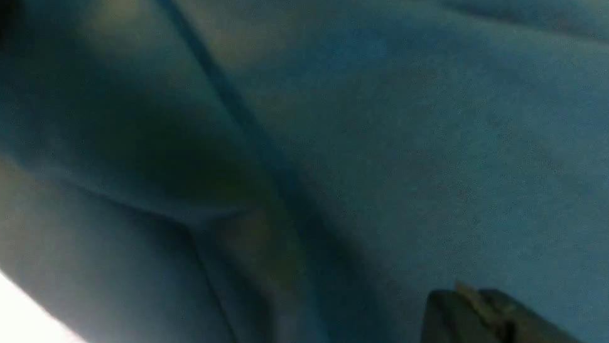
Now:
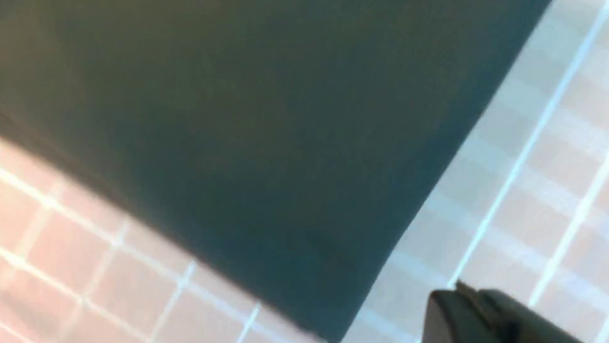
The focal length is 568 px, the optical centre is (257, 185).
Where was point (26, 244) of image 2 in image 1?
out of view
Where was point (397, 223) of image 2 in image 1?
out of view
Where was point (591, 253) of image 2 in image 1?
out of view
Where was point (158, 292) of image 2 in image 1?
out of view
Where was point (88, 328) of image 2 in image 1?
out of view
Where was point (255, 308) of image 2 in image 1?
out of view
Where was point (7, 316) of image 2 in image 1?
out of view
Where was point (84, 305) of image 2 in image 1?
out of view
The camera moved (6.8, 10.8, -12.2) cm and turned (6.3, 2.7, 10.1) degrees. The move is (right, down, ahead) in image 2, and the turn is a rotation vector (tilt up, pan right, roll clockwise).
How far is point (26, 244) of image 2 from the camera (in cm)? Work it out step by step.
In image 1: out of view, so can't triangulate
Estimated depth ≈ 34.7 cm
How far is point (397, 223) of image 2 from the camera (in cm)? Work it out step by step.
In image 1: out of view, so can't triangulate
Estimated depth ≈ 32.8 cm
